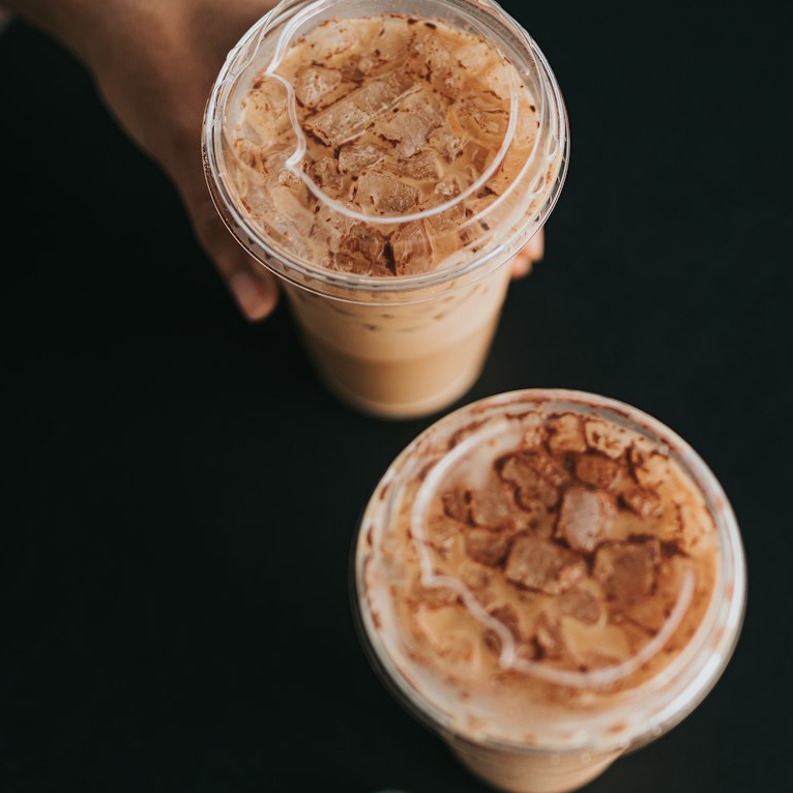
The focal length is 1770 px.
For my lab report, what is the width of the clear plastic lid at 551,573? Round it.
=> 9 cm
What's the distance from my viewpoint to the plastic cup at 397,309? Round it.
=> 45 cm
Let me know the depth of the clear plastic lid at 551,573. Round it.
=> 42 cm
